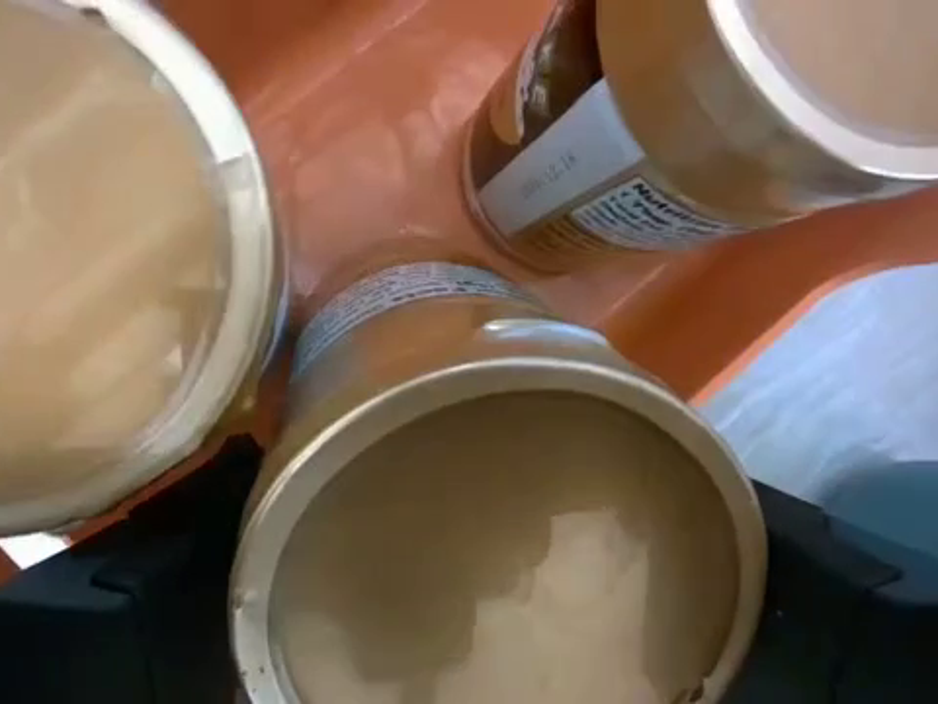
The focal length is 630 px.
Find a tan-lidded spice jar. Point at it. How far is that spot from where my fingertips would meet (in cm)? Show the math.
Where the fingertips would meet: pixel (447, 468), depth ≈ 11.0 cm
Tan-lidded spice jar: pixel (501, 548), depth ≈ 7.1 cm
Ahead = object depth − fingertip depth = 7.1 − 11.0 = -3.9 cm
Right of the fingertips ≈ 0.3 cm
Down from the fingertips ≈ 0.2 cm
Distance = √(ahead² + right² + down²) = √((-3.9)² + 0.3² + 0.2²) = 3.9 cm
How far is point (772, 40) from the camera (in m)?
0.068
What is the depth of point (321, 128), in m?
0.170
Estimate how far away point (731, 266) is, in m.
0.174
